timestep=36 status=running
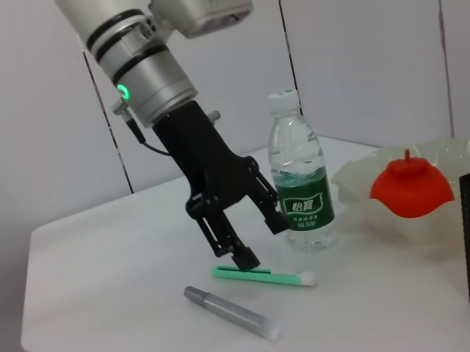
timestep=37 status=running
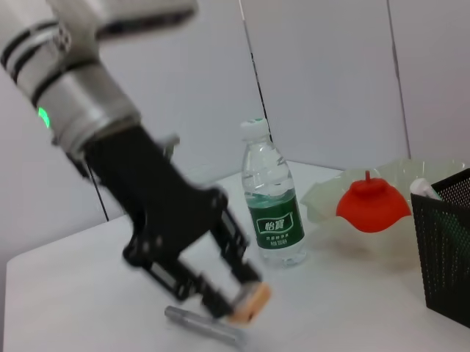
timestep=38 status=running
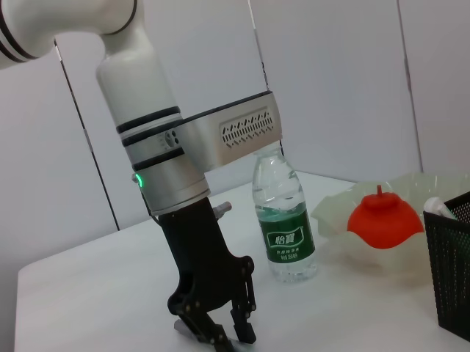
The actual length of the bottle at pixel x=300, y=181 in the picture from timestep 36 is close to 180 mm.
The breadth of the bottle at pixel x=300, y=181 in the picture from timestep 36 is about 59 mm.
